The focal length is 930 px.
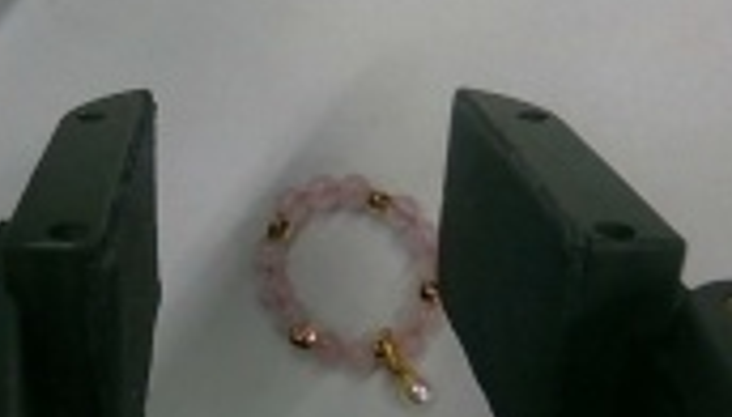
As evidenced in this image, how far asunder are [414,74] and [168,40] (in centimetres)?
3.5

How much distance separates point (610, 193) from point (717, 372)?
0.065ft

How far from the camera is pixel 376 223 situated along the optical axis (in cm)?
13.2

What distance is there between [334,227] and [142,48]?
3.7 cm

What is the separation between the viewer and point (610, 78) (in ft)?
0.448

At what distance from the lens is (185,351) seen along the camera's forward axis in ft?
0.423

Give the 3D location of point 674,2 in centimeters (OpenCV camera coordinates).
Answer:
(4.3, -2.9, 13.8)

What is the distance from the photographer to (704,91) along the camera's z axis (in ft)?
0.452

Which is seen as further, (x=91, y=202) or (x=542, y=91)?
(x=542, y=91)

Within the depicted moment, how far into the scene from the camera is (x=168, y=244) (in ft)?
0.422

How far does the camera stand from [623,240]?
80 millimetres

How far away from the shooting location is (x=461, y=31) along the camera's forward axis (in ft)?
0.440

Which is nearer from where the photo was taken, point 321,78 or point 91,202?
point 91,202

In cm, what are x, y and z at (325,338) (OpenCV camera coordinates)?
(-0.6, 1.8, 13.1)

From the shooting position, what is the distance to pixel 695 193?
137 millimetres

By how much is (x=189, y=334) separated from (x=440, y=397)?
3.6cm

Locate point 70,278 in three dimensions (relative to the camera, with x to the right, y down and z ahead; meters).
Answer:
(-0.024, 0.006, 0.073)

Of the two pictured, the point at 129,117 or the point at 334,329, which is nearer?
the point at 129,117

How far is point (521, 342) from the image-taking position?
0.089m
